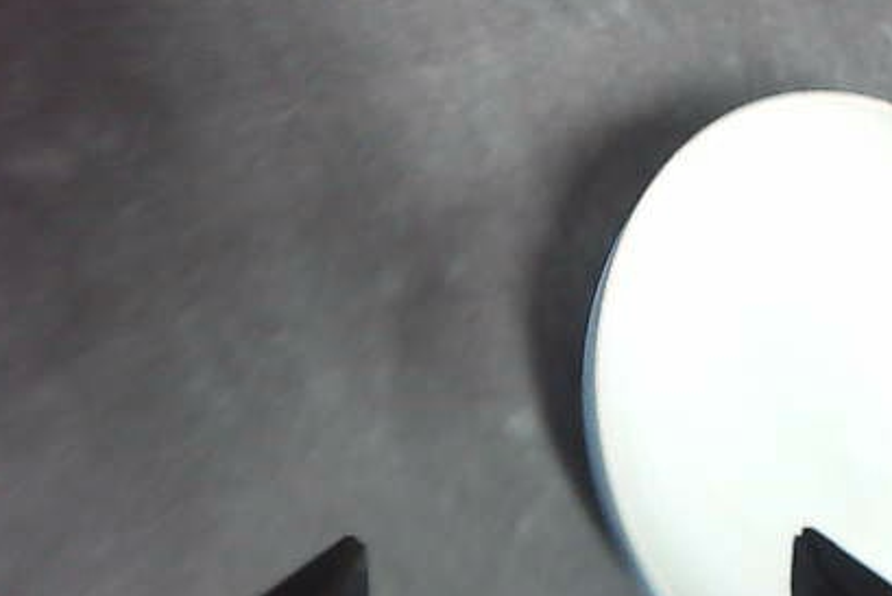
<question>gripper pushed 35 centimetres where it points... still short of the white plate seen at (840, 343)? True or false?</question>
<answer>false</answer>
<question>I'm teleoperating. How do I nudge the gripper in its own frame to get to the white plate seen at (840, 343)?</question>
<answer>right: 8.8 centimetres, down: 5.5 centimetres, forward: 21.2 centimetres</answer>
